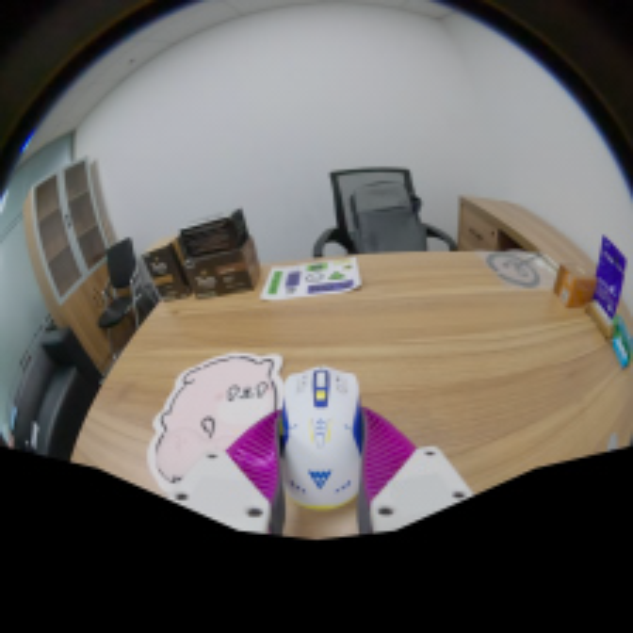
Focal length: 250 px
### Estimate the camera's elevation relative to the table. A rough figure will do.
0.25 m

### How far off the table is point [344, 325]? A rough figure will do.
0.00 m

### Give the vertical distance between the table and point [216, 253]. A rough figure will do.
0.10 m

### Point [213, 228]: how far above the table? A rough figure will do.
0.15 m

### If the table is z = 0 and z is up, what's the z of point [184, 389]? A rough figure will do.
0.00 m

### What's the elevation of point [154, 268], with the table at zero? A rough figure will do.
0.10 m

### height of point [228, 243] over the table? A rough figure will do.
0.11 m

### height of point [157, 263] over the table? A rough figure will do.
0.11 m

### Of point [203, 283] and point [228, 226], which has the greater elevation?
Point [228, 226]

